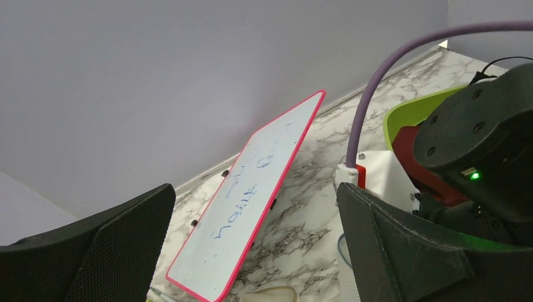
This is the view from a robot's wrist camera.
The lateral offset of the whiteboard @ (x=204, y=267) from the gripper fingertips is 95 mm left.
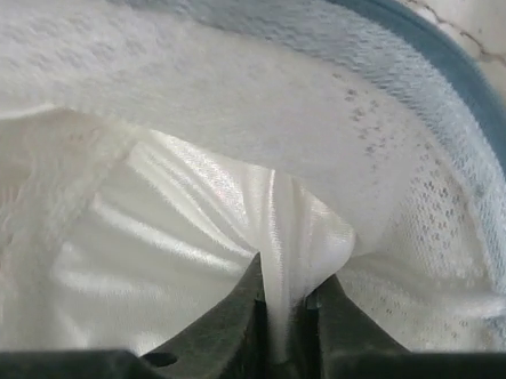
The lateral offset of the laundry bag @ (x=138, y=106) from the gripper fingertips is 43 mm left.
